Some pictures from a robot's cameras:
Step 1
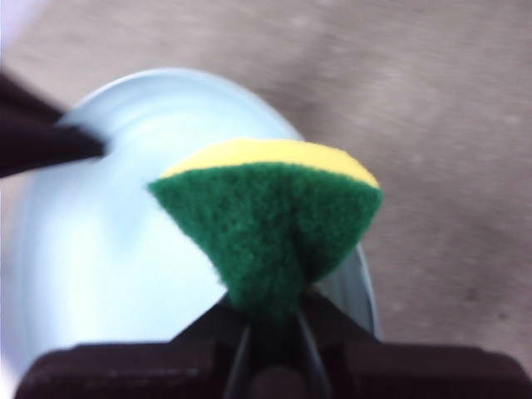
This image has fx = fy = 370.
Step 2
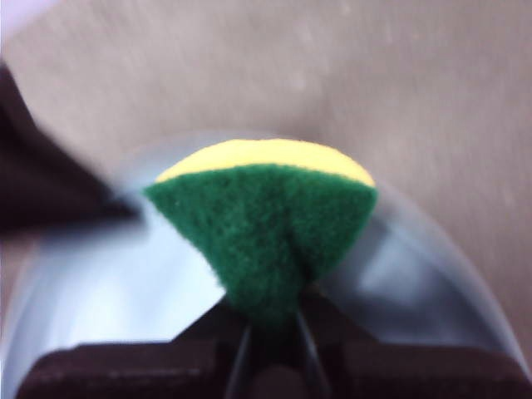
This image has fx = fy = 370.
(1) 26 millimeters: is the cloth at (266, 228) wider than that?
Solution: Yes.
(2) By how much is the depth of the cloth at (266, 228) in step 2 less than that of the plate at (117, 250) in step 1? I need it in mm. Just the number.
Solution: 132
